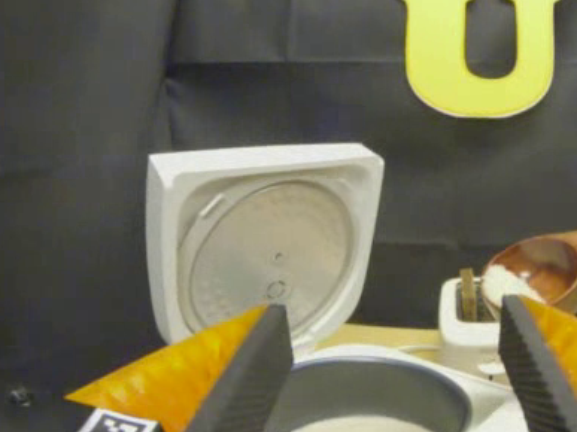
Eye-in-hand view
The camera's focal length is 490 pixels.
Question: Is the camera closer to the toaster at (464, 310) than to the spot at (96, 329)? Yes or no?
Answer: Yes

